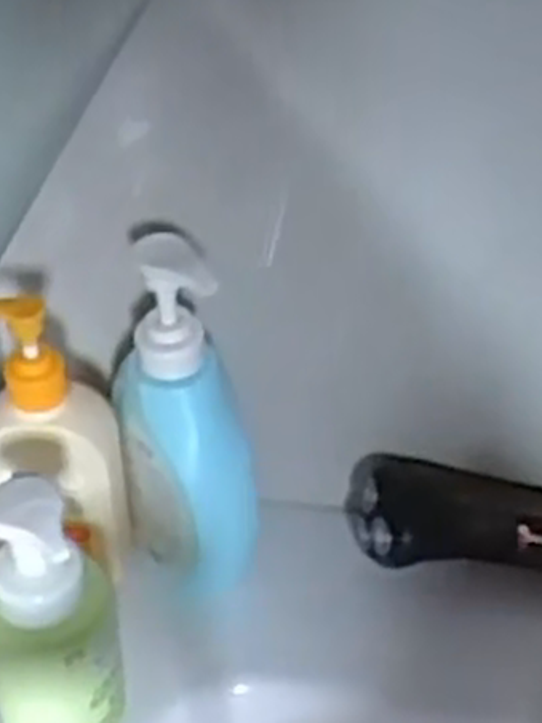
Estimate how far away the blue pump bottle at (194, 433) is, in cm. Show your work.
Edges: (152, 231), (212, 593)
Real span ~ 19.3 cm
Span in the image = sqrt((212 - 152)**2 + (593 - 231)**2) = 367 px
Focal length ~ 1260 px
Distance from the camera = focal length * real span / span in the image = 1260 * 19.3 / 367 = 66.3 cm
